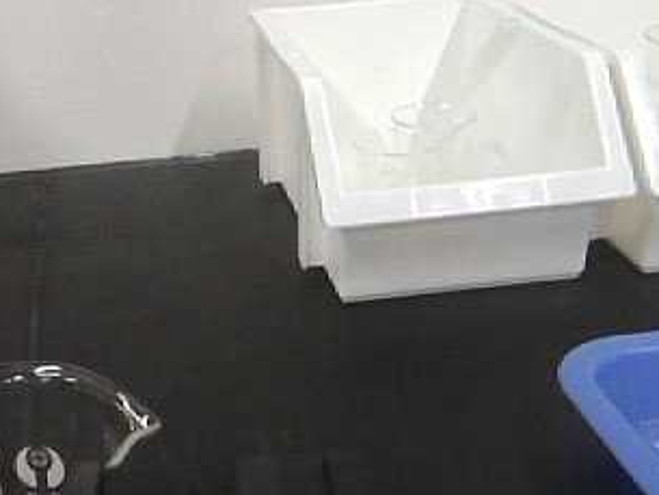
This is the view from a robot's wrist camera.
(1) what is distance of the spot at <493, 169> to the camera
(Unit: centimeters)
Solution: 63.2
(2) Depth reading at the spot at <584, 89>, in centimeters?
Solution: 55.3
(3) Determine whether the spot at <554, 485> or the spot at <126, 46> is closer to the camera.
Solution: spot at <554, 485>
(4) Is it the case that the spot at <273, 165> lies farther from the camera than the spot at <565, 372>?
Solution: yes
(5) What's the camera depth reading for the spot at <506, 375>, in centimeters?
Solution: 48.7
